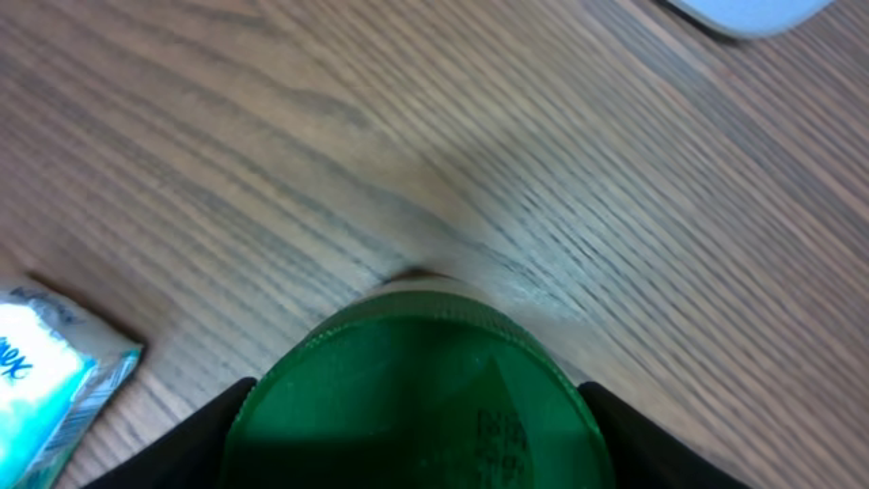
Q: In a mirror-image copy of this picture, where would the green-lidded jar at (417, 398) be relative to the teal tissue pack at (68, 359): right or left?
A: left
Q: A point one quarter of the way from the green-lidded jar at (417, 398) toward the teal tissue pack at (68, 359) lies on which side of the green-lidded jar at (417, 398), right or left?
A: left
